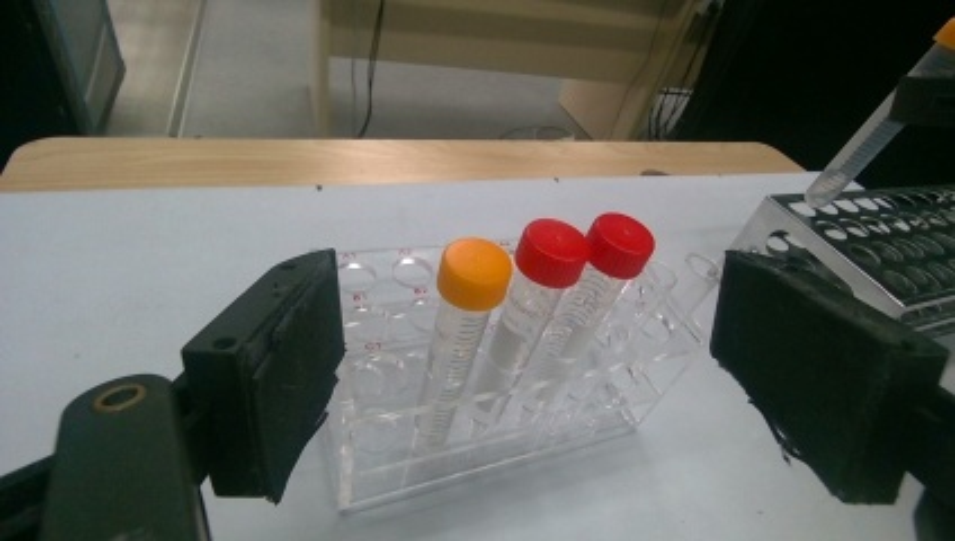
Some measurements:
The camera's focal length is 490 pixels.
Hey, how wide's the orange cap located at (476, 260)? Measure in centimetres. 2.0 centimetres.
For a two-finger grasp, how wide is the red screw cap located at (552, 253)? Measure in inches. 0.8 inches.
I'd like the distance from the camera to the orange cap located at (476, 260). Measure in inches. 5.5 inches.
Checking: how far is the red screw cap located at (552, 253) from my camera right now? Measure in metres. 0.141 metres.
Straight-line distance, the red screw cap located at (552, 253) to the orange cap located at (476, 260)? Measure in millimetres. 22 millimetres.
